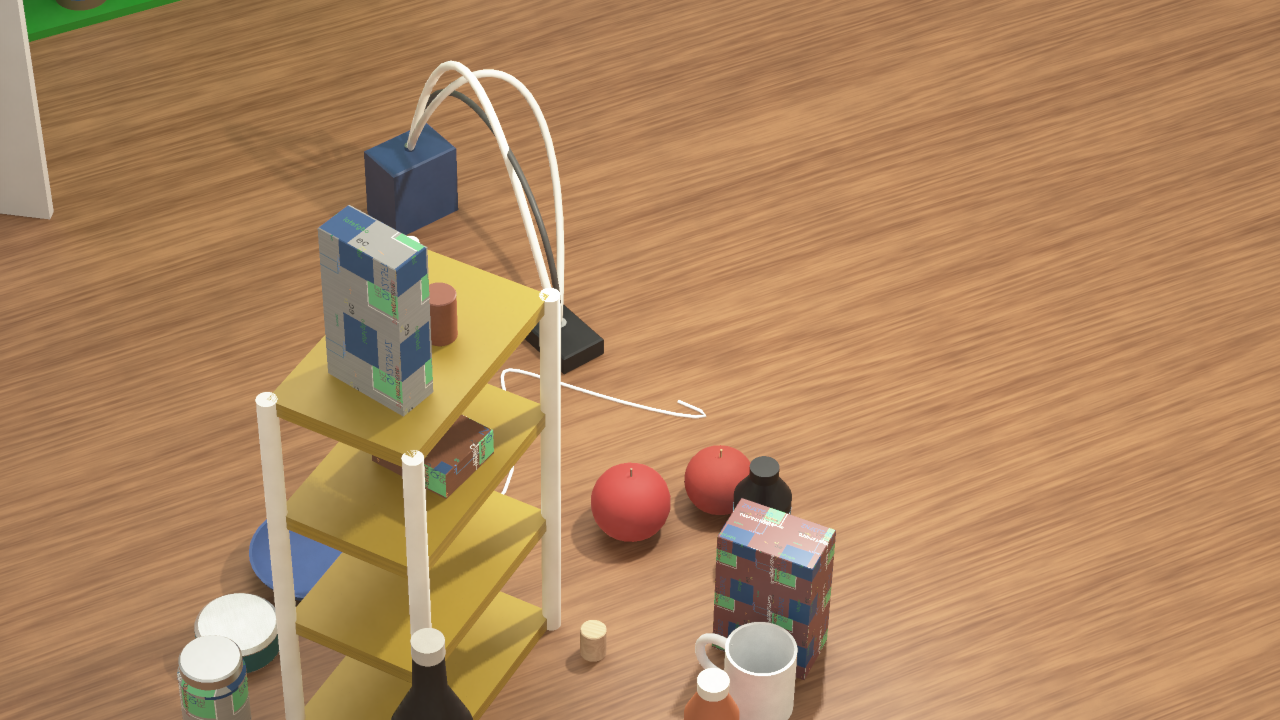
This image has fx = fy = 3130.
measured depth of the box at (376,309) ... 2.67 metres
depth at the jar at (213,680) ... 2.96 metres
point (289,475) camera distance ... 3.31 metres
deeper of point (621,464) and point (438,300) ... point (621,464)
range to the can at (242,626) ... 3.11 metres
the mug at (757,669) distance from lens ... 3.10 metres
